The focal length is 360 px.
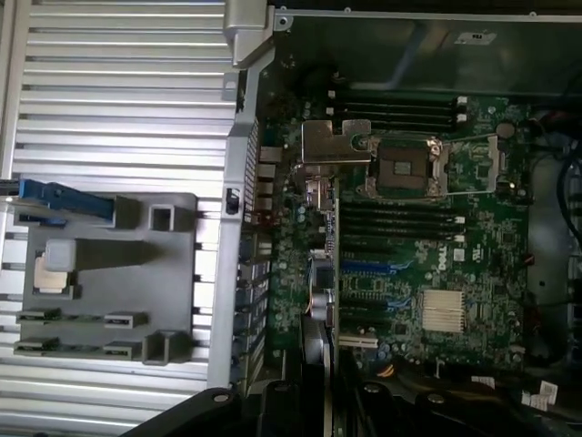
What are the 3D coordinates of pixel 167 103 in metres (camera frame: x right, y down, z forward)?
(-0.155, -0.151, 0.452)

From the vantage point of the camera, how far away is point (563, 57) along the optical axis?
1.052 ft

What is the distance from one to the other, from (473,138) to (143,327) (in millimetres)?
444

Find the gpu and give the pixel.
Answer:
(326, 301)

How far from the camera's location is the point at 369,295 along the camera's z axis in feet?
1.317

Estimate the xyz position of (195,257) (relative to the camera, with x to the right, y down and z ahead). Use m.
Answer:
(-0.114, 0.041, 0.433)

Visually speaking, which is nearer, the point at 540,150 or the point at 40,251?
the point at 540,150

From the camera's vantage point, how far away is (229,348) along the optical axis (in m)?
0.260

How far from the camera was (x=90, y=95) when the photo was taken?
0.461m

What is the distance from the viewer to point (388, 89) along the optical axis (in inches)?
16.41

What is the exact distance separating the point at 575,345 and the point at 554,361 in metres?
0.027

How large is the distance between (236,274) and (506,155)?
0.337 m

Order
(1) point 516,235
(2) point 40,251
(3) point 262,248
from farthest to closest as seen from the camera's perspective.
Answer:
(2) point 40,251 → (1) point 516,235 → (3) point 262,248

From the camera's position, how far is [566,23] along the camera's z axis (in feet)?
0.891

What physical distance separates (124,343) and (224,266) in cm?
23.5

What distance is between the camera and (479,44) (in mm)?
310

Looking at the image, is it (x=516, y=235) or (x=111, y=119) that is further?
(x=111, y=119)

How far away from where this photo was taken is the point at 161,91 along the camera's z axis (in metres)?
0.453
